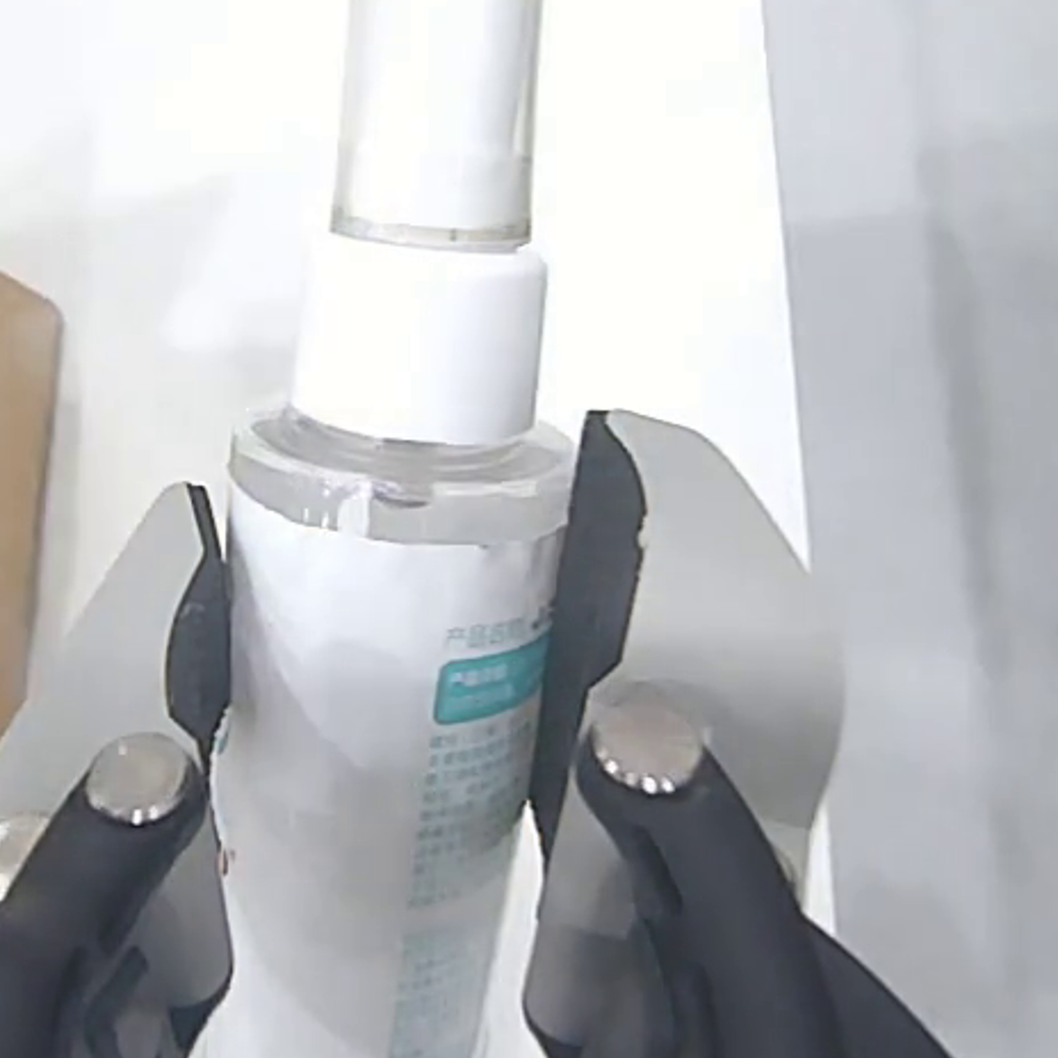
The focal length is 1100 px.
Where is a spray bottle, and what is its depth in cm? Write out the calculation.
Location: (402, 500)
Endpoints: (230, 530), (552, 577)
Size in the image = √((552 - 230)² + (577 - 530)²) = 325 px
True size ≈ 3.4 cm
Distance from the camera = focal length × true size / size in the image = 1100 × 3.4 / 325 = 11.5 cm
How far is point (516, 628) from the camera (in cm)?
11.3
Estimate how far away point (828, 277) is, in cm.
90.3
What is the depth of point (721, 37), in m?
0.32
